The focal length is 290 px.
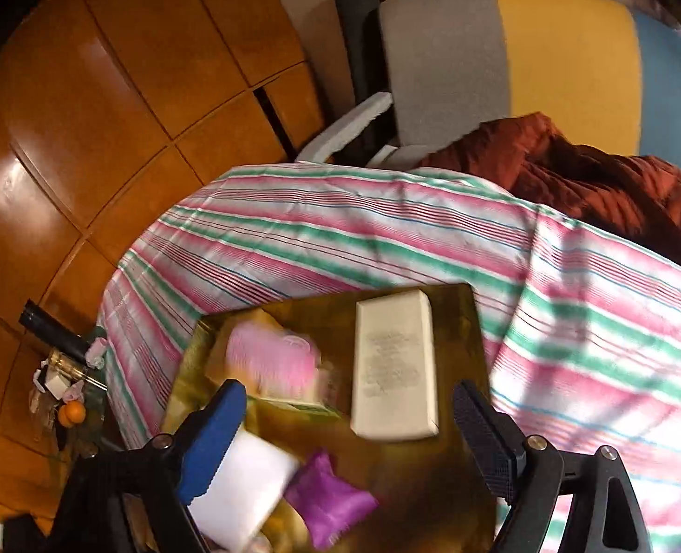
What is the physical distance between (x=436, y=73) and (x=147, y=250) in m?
0.957

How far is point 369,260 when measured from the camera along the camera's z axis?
1.055ft

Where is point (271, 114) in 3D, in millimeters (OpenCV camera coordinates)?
(-289, -680, 1031)

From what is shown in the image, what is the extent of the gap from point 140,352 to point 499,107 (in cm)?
101.3

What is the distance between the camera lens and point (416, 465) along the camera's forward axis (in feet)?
0.572

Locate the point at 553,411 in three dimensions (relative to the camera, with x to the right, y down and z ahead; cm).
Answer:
(16.6, 10.0, 15.7)

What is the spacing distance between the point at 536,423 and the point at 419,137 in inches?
35.59

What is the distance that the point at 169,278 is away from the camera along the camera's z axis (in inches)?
19.30

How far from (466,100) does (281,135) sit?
75.7 cm

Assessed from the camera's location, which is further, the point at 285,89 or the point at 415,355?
the point at 285,89

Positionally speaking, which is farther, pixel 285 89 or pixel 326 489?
pixel 285 89

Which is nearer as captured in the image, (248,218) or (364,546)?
(364,546)

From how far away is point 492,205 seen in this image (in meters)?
0.310

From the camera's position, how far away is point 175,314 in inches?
16.04

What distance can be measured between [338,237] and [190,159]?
30.67 inches

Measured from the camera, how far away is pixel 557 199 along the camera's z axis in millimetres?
312

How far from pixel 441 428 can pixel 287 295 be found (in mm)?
225

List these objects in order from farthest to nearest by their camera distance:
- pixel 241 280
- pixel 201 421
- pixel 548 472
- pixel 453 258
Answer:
1. pixel 241 280
2. pixel 453 258
3. pixel 201 421
4. pixel 548 472

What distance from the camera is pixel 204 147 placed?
86.0cm

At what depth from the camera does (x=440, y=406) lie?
7.70 inches

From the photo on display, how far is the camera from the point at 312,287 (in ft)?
1.075

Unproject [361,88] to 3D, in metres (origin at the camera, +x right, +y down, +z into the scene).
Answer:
(0.070, -0.699, 0.894)

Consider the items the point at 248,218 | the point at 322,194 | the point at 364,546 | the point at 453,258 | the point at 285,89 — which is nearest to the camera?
the point at 364,546
